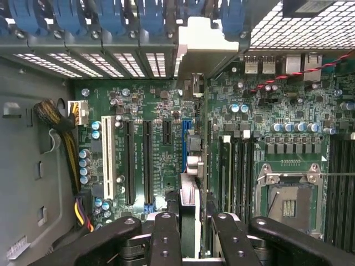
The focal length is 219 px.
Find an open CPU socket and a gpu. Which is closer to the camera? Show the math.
Open CPU socket: pixel (288, 202), depth ≈ 24.5 cm
Gpu: pixel (189, 213), depth ≈ 12.2 cm
Depths: 12.2 < 24.5
Closer to the camera: gpu
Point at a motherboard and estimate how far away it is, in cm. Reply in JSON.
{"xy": [150, 106], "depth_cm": 23.1}
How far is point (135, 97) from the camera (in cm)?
22.9
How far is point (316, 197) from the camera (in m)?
0.25
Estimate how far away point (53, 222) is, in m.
0.20
